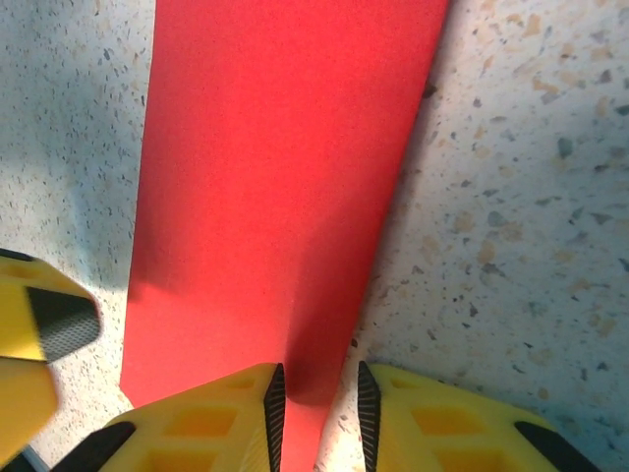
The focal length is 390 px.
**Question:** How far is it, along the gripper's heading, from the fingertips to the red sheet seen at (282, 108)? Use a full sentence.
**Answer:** The remaining forward travel before the fingers are even with the red sheet seen at (282, 108) is 0.032 m.

